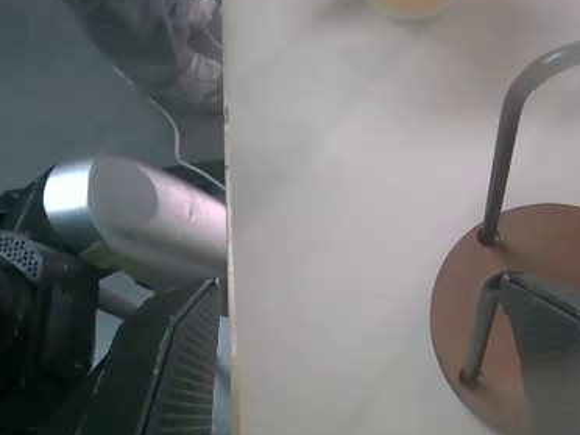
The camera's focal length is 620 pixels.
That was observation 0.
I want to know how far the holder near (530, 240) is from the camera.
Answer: 263 mm from the camera.
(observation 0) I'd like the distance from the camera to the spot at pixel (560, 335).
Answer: Maybe 81 mm.
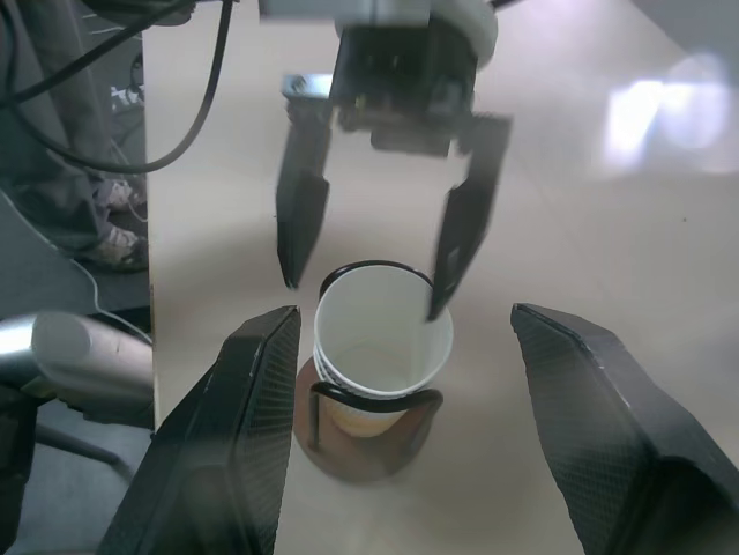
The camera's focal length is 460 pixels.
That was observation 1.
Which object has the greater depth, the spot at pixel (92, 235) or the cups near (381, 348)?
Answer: The spot at pixel (92, 235) lies farther out.
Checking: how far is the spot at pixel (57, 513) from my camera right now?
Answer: Estimated at 858 mm.
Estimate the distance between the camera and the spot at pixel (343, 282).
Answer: About 253 mm.
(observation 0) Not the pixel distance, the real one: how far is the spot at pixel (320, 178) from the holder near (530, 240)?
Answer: Close to 102 mm.
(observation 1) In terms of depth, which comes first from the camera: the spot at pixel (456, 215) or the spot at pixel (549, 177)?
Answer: The spot at pixel (456, 215) is in front.
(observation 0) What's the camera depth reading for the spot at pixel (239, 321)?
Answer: I'd say 279 mm.
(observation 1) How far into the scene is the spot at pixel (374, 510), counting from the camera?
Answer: I'd estimate 289 mm.
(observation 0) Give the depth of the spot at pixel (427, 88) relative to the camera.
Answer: Approximately 315 mm.
